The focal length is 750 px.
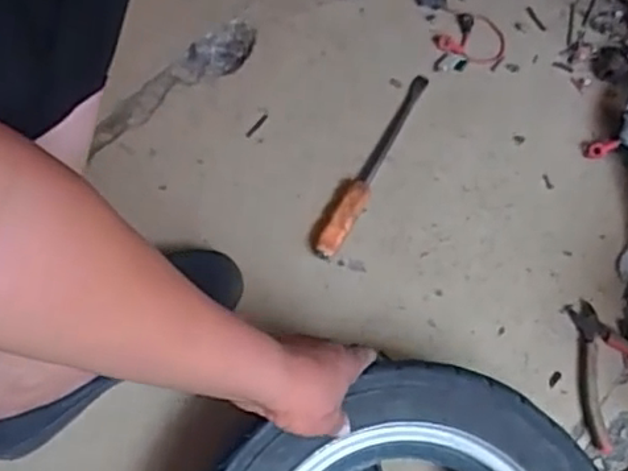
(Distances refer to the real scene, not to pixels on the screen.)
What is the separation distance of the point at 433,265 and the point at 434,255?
0.038 ft

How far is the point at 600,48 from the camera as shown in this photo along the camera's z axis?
2.796 feet

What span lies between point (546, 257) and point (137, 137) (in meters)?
0.459

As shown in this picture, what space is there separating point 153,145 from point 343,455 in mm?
396

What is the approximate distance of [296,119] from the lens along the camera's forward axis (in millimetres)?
852

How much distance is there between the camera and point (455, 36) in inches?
34.08

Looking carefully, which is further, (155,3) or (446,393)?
(155,3)

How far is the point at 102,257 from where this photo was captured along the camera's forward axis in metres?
0.379

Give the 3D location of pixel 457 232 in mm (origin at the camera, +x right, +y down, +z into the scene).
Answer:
(152, -3, 782)

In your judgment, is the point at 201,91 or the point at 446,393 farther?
the point at 201,91

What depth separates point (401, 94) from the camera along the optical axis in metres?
0.856

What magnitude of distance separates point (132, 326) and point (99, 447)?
1.159 ft

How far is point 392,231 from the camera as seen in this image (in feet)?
2.577

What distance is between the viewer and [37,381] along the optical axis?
2.017 ft

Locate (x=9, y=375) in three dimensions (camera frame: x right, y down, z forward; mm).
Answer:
(-234, 108, 602)

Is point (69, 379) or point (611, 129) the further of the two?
point (611, 129)

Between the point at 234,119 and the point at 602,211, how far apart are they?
1.370 ft

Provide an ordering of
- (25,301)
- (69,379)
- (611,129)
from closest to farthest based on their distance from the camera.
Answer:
(25,301)
(69,379)
(611,129)

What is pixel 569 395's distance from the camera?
72.4 cm

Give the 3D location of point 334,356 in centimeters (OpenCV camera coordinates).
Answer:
(1.6, 9.0, 55.9)

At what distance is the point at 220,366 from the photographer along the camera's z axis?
0.464m

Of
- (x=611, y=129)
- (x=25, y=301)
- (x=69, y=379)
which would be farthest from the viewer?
(x=611, y=129)

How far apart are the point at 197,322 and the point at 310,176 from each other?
0.400m
